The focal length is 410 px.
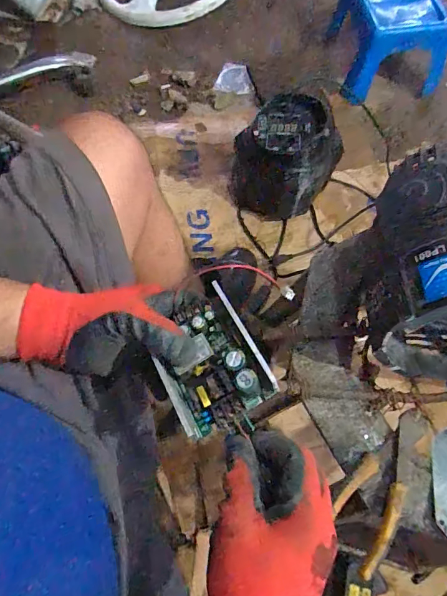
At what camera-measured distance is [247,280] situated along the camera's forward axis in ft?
2.94

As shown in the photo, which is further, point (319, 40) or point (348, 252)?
point (319, 40)

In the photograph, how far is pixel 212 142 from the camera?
3.456 ft

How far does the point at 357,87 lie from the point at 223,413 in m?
1.11

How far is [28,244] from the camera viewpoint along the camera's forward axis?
401 mm

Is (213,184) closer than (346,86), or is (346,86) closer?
(213,184)

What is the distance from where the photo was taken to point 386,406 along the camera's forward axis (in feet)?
1.59

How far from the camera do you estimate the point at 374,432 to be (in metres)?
0.47

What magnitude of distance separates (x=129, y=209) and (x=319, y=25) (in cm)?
101.3

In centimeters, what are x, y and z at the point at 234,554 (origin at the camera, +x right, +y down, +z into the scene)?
(0.8, 15.9, 27.8)

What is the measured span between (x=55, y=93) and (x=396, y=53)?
929mm

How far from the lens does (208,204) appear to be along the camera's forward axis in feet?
3.15

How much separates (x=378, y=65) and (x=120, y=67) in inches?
29.05

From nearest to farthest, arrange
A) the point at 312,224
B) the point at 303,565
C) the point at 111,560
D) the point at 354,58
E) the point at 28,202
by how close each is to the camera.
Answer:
the point at 303,565 → the point at 111,560 → the point at 28,202 → the point at 312,224 → the point at 354,58

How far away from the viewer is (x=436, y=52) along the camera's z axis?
1023 mm

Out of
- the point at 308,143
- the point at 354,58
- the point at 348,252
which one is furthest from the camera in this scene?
the point at 354,58

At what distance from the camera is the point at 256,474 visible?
1.032 feet

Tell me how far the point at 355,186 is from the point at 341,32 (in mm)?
488

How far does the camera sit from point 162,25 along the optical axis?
1194mm

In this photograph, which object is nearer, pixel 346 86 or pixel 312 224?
pixel 312 224

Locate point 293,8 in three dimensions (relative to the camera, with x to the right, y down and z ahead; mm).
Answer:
(221, -915, 1208)

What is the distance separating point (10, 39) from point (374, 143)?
1.09 meters

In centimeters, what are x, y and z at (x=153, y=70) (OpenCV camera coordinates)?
(-20.4, -66.2, 115.0)
